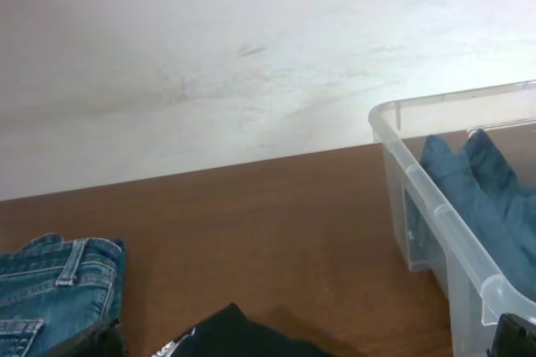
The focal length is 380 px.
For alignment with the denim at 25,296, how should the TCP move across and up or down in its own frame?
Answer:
10.0 in left; 5.8 in down
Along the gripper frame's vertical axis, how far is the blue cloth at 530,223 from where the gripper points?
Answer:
2.6 in down
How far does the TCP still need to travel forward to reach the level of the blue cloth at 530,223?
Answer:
Approximately 7.0 in
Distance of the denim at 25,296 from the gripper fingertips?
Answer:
Approximately 13.8 in
